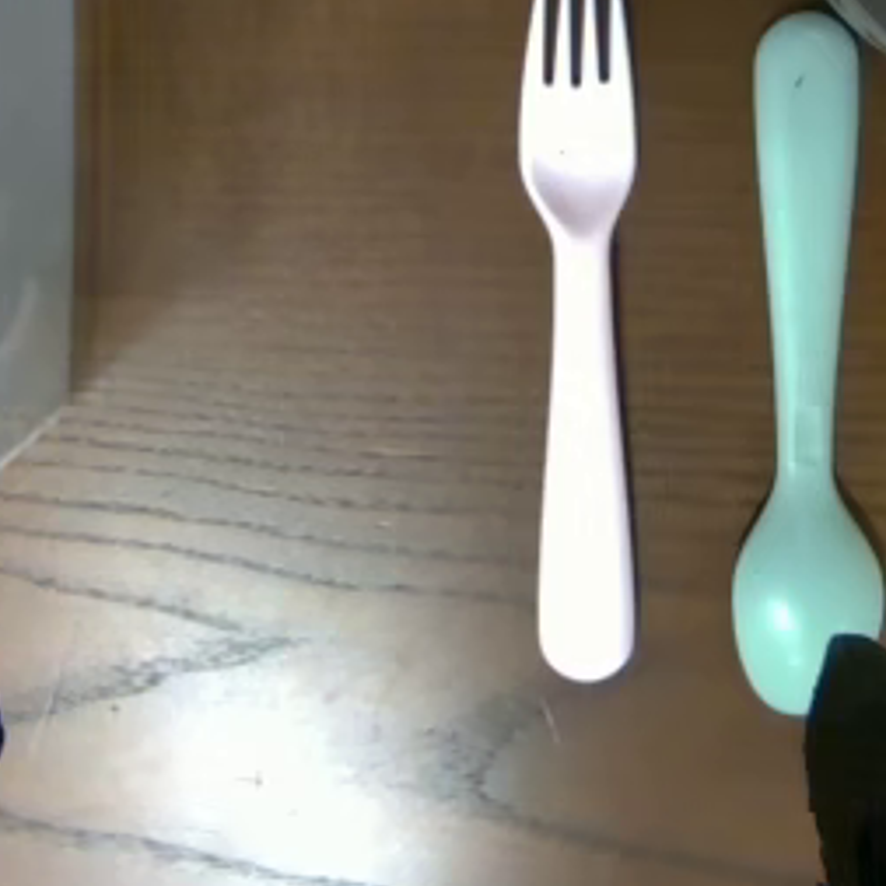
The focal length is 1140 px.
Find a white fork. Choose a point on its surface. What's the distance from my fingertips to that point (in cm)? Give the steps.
Where the fingertips would meet: at (383, 720), depth ≈ 9.5 cm
White fork: at (579, 110), depth ≈ 25.3 cm
Forward = object depth - fingertip depth = 25.3 - 9.5 = 15.8 cm
Right of the fingertips ≈ 4.3 cm
Down from the fingertips ≈ -7.8 cm
Total distance = √(forward² + right² + down²) = √(15.8² + 4.3² + (-7.8)²) = 18.1 cm
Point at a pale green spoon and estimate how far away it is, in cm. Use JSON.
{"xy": [803, 586], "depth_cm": 26.0}
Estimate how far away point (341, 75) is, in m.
0.26
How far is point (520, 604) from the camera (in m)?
0.27
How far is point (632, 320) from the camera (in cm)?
26.1
